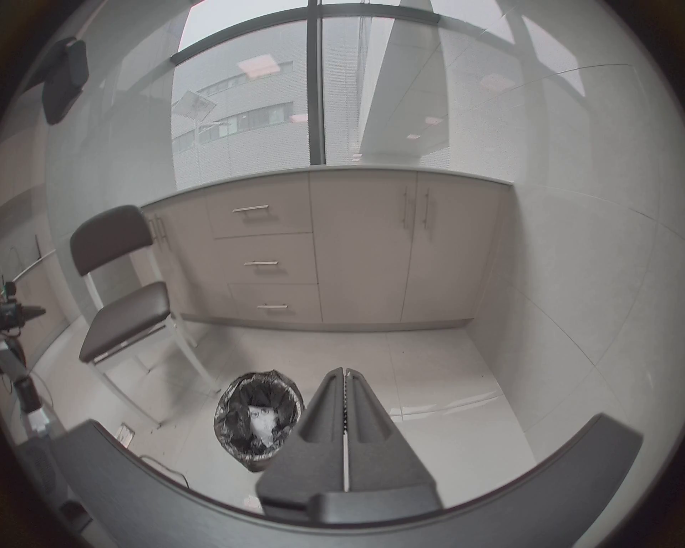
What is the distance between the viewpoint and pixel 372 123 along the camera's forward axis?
857 millimetres

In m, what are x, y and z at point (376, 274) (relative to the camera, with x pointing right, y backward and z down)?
(0.141, -0.746, 0.001)

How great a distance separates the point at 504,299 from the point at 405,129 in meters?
1.029

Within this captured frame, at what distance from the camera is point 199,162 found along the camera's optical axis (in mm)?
987

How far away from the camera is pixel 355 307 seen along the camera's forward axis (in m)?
0.829

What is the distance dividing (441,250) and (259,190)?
734 mm

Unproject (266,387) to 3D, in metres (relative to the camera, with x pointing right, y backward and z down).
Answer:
(-0.216, -0.461, 0.326)

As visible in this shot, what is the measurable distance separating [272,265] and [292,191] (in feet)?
1.038

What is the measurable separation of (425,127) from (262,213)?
41.54 inches

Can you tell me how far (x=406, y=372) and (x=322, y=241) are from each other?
66.2 centimetres

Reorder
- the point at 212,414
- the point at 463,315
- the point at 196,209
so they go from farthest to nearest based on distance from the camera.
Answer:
the point at 463,315, the point at 196,209, the point at 212,414

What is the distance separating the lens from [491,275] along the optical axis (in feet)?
2.303

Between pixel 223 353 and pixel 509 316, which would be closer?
pixel 509 316

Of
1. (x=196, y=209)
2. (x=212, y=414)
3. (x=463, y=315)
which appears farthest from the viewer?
(x=463, y=315)

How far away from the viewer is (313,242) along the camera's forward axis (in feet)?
2.288

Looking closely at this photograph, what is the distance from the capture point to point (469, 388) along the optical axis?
609 millimetres

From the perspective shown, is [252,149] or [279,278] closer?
[279,278]

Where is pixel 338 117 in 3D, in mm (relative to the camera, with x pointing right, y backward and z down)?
(-20, -872, -899)

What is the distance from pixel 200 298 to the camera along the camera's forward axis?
87.1 centimetres

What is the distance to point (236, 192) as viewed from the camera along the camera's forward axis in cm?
61.5

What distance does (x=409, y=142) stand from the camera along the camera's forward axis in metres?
0.932

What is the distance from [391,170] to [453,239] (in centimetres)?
35.8

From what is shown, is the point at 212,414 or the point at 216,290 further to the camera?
the point at 216,290
